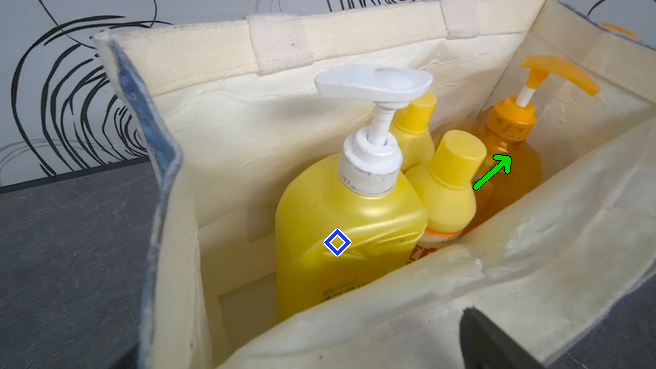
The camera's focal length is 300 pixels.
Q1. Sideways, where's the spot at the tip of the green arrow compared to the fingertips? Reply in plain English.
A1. 16.9 centimetres to the right, roughly.

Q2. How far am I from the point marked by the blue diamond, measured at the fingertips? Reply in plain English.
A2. The fingertips are 7.5 centimetres from the point marked by the blue diamond.

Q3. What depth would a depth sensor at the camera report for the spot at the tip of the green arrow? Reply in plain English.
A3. I'd say 27.1 centimetres.

